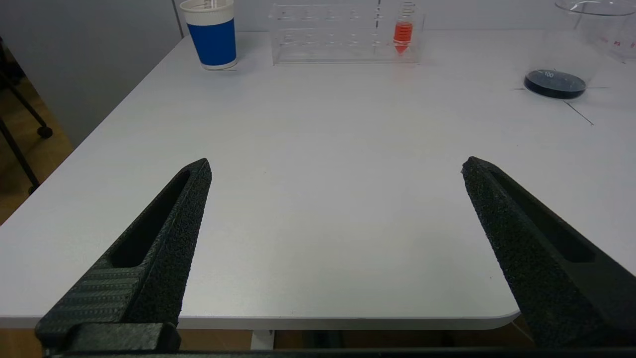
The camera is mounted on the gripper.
Is the red tube at (402,35) located more distant from the camera compared to the surface at (218,309)?
Answer:
yes
Which object lies further away from the lens, the surface at (498,133) or the surface at (497,315)?
Answer:
The surface at (498,133) lies farther out.
How distant is the surface at (498,133) from the red tube at (402,35)?
Answer:
It's about 225 millimetres.
From where this photo was taken, how far away is the surface at (83,130)?
Answer:
Around 925 millimetres.
Checking: how far is the surface at (185,129) from my camera right now?
Answer:
Estimated at 380 millimetres.
Find the distance between the surface at (383,265) and the camera.
Answer:
Depth: 234 millimetres.
